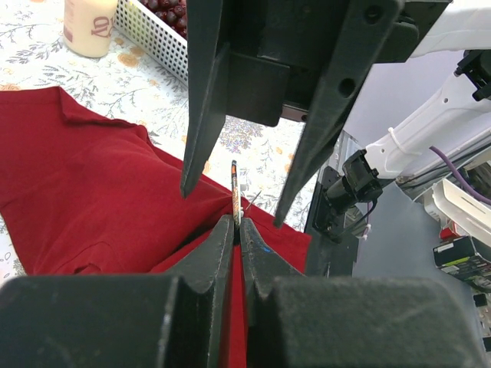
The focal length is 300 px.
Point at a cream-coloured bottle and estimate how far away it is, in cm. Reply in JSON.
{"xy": [89, 18], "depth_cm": 48.7}
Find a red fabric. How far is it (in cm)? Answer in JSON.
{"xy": [93, 203], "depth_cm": 40.4}
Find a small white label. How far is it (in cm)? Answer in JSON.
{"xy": [450, 268], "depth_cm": 71.4}
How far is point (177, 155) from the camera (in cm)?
52.6
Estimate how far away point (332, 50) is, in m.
0.150
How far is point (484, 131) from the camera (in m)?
0.723
